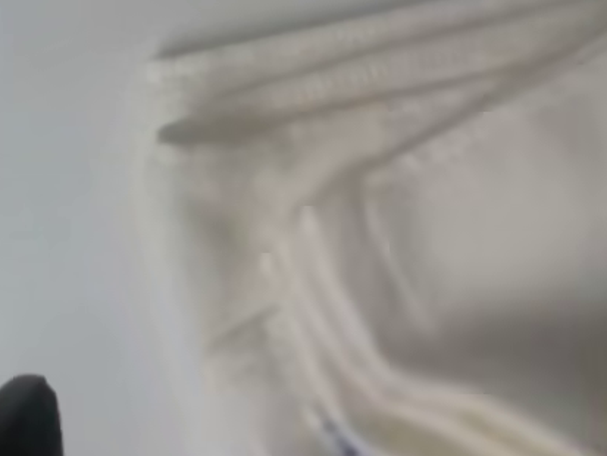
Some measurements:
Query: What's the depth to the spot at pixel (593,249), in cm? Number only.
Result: 24.6
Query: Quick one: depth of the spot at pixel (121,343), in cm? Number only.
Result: 26.9
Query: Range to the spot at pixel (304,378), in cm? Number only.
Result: 25.3
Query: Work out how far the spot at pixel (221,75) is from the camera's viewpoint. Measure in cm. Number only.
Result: 24.3
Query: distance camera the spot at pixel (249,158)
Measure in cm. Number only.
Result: 24.1
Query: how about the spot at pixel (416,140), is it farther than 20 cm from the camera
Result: yes
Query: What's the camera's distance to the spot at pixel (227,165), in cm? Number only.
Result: 24.0
